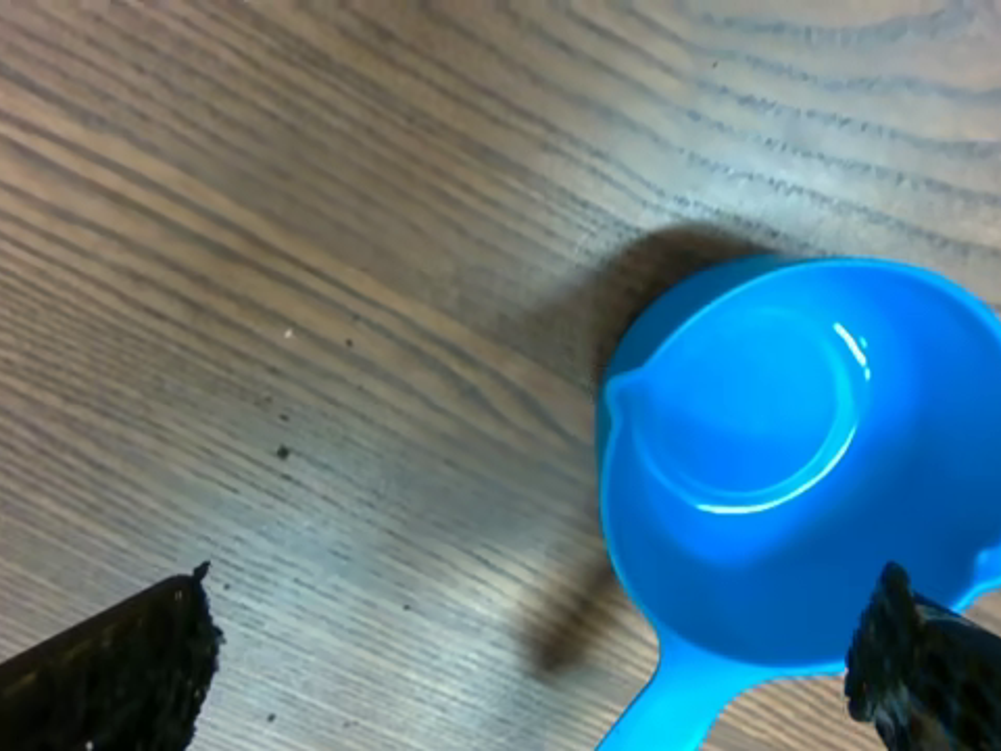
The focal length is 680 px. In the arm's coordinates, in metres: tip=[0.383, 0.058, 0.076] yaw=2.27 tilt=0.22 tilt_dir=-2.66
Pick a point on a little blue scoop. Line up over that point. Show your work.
Little blue scoop: at (818, 459)
Where the gripper would land: (528, 432)
Error right in the image ≈ 0.075 m
Error up in the image ≈ -0.007 m
Image right, in the arm's axes = (cos(yaw), sin(yaw)) = (cos(2.27), sin(2.27)) = (-0.644, 0.765)
Image up, in the arm's axes = (-sin(yaw), cos(yaw)) = (-0.765, -0.644)
Move = error right × image right + error up × image up = 0.075 × (-0.644, 0.765) + (-0.007) × (-0.765, -0.644) = (-0.043, 0.062) m
New position = tip + move = (0.383, 0.058) + (-0.043, 0.062) = (0.340, 0.120) m
Distance to move = √((-0.043)² + 0.062²) = 0.075 m
Lined up already (within 0.02 m)? 0.075 ≥ 0.02, so no
